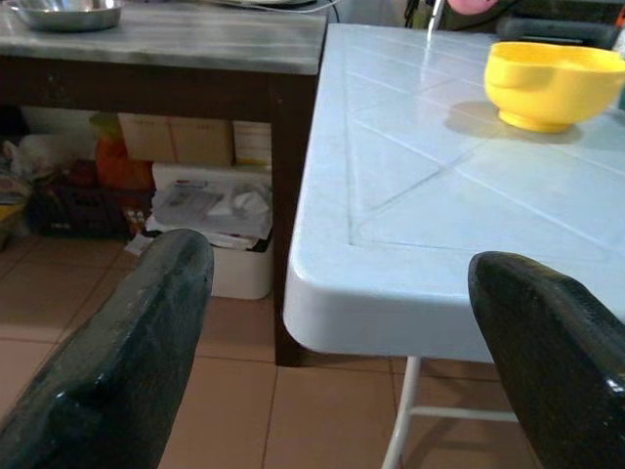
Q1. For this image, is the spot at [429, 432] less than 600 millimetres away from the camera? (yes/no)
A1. no

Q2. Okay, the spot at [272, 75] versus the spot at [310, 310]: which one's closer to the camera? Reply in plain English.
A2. Of the spot at [272, 75] and the spot at [310, 310], the one in front from the camera's view is the spot at [310, 310].

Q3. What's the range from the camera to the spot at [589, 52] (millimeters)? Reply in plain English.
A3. The spot at [589, 52] has a depth from the camera of 356 millimetres.

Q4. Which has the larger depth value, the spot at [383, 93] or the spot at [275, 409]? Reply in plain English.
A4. Of the spot at [383, 93] and the spot at [275, 409], the more remote from the camera is the spot at [275, 409].

